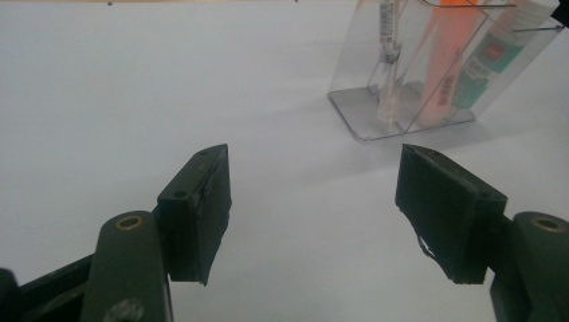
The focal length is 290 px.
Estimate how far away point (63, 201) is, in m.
0.157
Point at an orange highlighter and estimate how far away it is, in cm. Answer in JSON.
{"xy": [452, 20], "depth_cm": 14.8}
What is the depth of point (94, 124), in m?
0.193
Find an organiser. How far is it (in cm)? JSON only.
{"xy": [434, 57], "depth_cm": 16.6}
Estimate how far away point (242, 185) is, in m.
0.181
